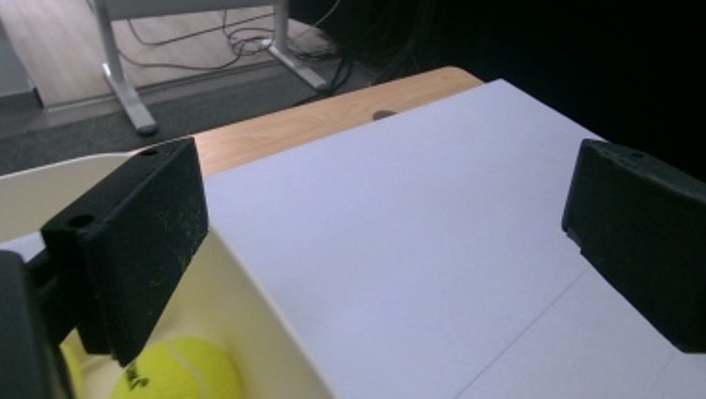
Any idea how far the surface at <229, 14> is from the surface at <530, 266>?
Close to 253 centimetres.

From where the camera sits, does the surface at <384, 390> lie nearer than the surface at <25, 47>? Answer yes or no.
yes

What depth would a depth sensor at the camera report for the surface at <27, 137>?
Maybe 140 centimetres.

